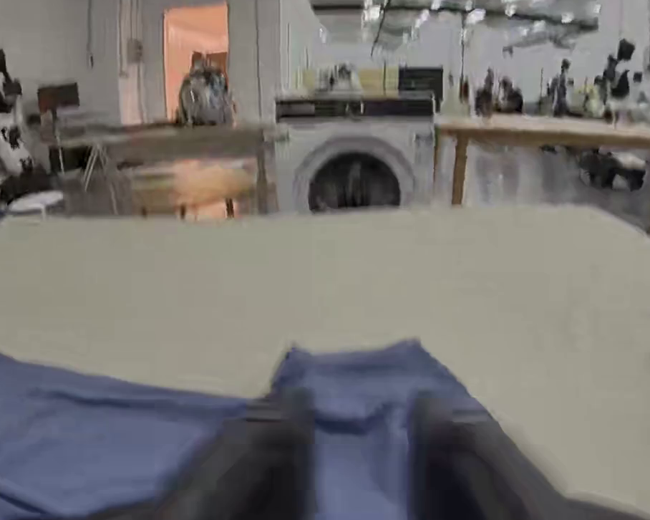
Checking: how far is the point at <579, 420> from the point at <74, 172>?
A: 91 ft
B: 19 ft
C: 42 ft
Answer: B
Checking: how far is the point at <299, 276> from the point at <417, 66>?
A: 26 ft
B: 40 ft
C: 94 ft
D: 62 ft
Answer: A
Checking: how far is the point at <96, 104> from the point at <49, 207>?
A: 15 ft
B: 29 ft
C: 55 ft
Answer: A
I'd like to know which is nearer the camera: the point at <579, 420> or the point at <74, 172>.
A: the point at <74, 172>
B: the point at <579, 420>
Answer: B
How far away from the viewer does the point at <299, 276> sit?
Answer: 2 ft
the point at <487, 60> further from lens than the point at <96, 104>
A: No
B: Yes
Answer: B
